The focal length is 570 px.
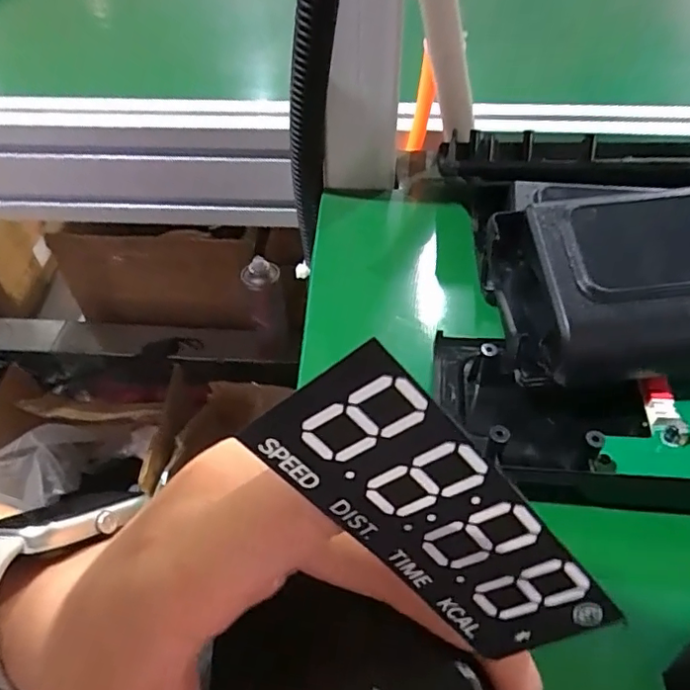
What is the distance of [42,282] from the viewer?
5.214 feet

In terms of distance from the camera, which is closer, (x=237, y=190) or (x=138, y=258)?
(x=237, y=190)

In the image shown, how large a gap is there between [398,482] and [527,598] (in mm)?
37

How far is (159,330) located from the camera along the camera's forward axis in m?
1.135

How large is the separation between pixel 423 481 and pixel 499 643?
0.152 ft

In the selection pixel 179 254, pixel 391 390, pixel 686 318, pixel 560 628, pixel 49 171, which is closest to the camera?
pixel 391 390

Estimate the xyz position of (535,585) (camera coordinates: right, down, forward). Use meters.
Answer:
(0.036, 0.046, 0.108)

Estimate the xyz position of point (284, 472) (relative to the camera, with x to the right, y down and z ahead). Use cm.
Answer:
(-1.1, 2.2, 10.0)

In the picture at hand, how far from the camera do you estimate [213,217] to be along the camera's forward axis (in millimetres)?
437

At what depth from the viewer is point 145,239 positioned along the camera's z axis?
1.062 meters

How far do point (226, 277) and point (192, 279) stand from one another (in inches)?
2.87

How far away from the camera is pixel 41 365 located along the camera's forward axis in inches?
42.96

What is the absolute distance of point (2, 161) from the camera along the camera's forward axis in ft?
1.362

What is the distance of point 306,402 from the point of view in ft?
0.301

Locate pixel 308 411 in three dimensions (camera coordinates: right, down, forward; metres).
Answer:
(-0.006, 0.011, 0.092)

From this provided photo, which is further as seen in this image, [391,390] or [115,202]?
[115,202]

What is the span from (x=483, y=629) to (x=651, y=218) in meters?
0.157

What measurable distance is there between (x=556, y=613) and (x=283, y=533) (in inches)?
2.17

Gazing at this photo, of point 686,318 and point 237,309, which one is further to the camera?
point 237,309

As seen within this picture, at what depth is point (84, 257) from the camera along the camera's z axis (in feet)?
3.571

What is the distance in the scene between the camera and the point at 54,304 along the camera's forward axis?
1661 mm

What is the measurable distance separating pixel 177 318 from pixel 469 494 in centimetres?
109.9

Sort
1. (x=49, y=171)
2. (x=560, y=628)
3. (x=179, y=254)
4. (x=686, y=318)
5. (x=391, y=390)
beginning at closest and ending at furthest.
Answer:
(x=391, y=390)
(x=560, y=628)
(x=686, y=318)
(x=49, y=171)
(x=179, y=254)
